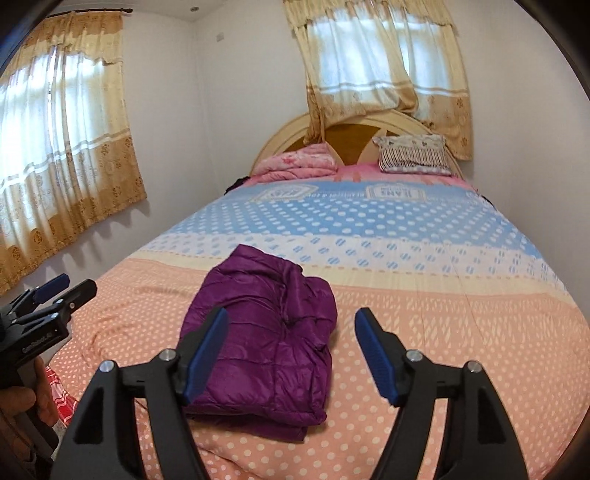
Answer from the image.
How far from the camera would you say the bed at (424, 314) is?
Answer:
28.0 cm
Find the depth of point (229, 70).
Answer:
153.4 cm
What's the depth to point (450, 133)?
Answer:
111.4 cm
Out of point (250, 109) and point (421, 298), which one is the farther away?
Answer:
point (250, 109)
What distance is point (419, 234) from the camera at?
Answer:
48.4 cm
